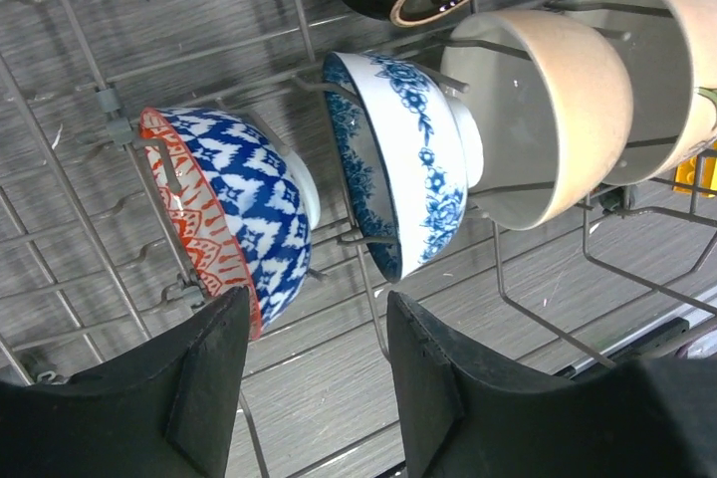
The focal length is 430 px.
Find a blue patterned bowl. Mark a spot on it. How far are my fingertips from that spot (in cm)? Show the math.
Where the fingertips would meet: pixel (316, 293), depth ≈ 14.9 cm
Blue patterned bowl: pixel (398, 139), depth ≈ 16.4 cm
Ahead = object depth - fingertip depth = 16.4 - 14.9 = 1.5 cm
Right of the fingertips ≈ 3.1 cm
Down from the fingertips ≈ -5.7 cm
Total distance = √(ahead² + right² + down²) = √(1.5² + 3.1² + (-5.7)²) = 6.7 cm
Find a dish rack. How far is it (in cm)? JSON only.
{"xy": [73, 344], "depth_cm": 27.7}
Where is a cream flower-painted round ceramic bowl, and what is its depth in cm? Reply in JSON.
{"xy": [565, 159], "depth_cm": 18.2}
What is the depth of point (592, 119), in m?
0.181
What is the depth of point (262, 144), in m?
0.176
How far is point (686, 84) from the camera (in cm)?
19.8
